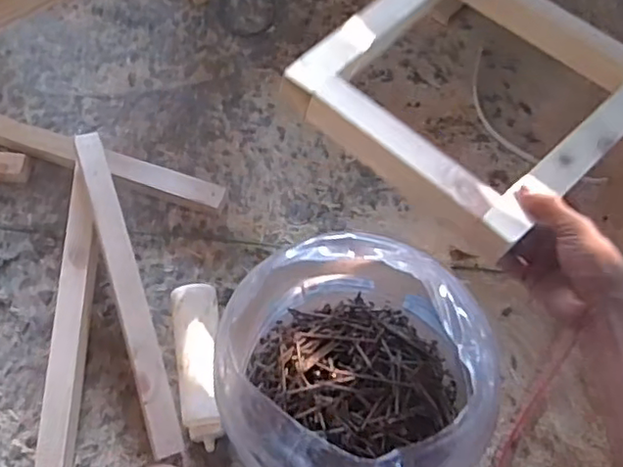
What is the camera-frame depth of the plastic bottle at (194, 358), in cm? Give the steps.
Edge pixels: (194, 283), (208, 452)
Real size parallel to the image plane ~ 21.2 cm
Apparent size = sqrt((208 - 194)**2 + (452 - 283)**2) = 170 px
Focal length ~ 610 px
Distance = focal length * real size / apparent size = 610 * 21.2 / 170 = 76.1 cm
